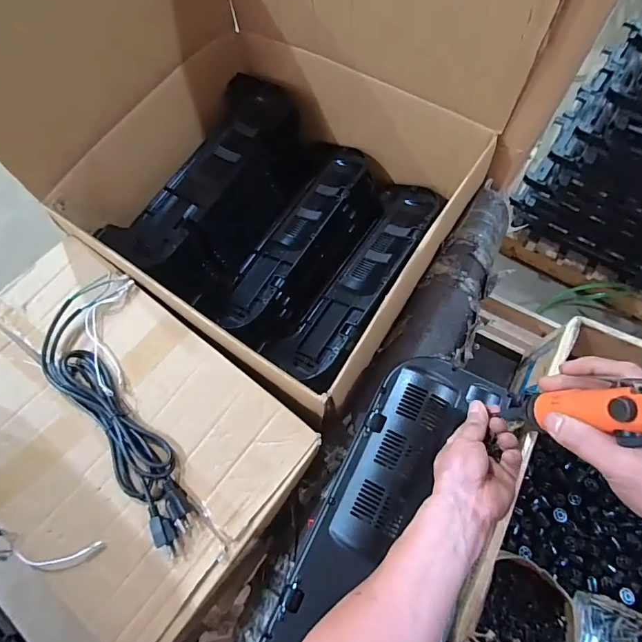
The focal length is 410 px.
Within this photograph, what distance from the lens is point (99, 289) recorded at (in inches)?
24.43

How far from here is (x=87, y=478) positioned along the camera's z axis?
21.24 inches

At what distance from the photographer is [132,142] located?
2.482 ft

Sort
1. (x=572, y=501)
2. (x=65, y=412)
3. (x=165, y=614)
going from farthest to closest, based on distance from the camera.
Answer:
(x=572, y=501) → (x=65, y=412) → (x=165, y=614)

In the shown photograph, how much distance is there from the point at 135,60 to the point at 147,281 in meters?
0.398

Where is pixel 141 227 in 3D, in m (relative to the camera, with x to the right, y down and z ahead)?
(-0.342, -0.177, 0.776)

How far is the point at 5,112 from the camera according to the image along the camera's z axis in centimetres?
55.2

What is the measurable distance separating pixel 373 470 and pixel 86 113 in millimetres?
709

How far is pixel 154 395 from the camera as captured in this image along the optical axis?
580mm

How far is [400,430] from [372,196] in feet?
1.756

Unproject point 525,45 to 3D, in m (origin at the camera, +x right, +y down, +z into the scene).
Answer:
(0.273, -0.367, 0.550)

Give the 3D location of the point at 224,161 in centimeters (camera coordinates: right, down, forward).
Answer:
(-18.8, -31.1, 79.7)

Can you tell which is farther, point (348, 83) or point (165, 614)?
point (348, 83)

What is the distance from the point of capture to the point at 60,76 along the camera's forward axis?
23.84 inches

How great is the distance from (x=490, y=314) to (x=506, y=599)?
530mm

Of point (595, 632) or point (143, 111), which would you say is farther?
point (143, 111)

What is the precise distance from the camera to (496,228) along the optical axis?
0.726m

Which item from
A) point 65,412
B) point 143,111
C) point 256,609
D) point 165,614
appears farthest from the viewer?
point 143,111

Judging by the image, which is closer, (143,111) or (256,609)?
(256,609)

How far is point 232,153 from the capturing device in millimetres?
802

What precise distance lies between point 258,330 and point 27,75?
0.500m

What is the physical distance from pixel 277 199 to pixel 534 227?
1.155m

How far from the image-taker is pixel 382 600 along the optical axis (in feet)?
1.203
